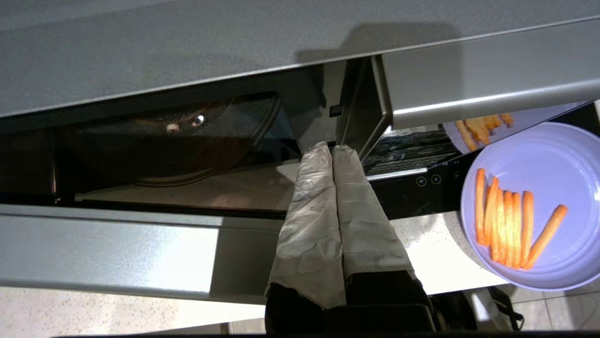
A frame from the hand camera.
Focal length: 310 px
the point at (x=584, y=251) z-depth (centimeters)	37.3
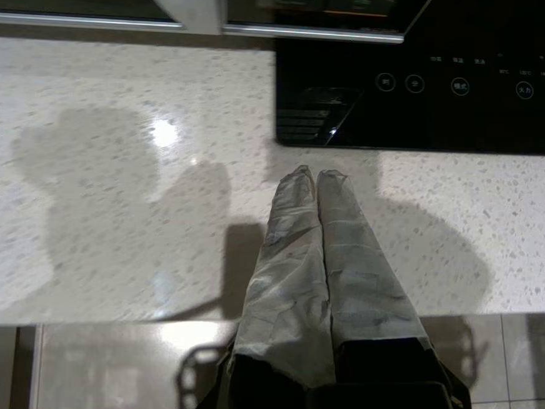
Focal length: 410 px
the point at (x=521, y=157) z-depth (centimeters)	27.3
